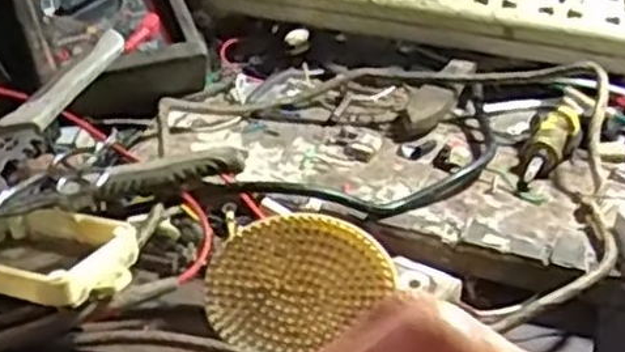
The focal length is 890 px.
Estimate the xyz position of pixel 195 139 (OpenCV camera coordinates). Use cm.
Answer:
(-7.5, -2.3, 56.7)

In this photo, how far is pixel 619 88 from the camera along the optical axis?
0.636 metres

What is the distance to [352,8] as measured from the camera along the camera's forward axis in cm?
66.6

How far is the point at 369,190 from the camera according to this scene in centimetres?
52.6

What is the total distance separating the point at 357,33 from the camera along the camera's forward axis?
68.3 cm

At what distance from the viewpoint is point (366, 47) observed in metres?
0.696

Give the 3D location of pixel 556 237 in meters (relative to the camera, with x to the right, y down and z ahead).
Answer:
(0.136, 0.035, 0.498)

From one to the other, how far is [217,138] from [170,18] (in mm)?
91

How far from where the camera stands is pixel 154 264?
482 mm

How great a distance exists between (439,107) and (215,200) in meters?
0.181

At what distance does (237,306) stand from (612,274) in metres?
0.200

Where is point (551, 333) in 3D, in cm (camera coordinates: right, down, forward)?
(12.8, 8.5, 47.6)

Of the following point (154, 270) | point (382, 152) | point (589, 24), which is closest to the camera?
point (154, 270)

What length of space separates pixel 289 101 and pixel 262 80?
36 mm

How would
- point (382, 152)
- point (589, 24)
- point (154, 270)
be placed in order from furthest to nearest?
point (589, 24) > point (382, 152) > point (154, 270)

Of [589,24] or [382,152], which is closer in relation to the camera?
[382,152]

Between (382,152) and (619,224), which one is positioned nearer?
(619,224)

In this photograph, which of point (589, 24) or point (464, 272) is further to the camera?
point (589, 24)

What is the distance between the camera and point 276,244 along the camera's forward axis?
439mm

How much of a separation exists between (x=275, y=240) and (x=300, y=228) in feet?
0.045

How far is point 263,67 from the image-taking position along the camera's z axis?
2.184 feet

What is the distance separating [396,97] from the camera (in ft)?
2.135

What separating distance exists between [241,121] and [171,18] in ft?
0.269
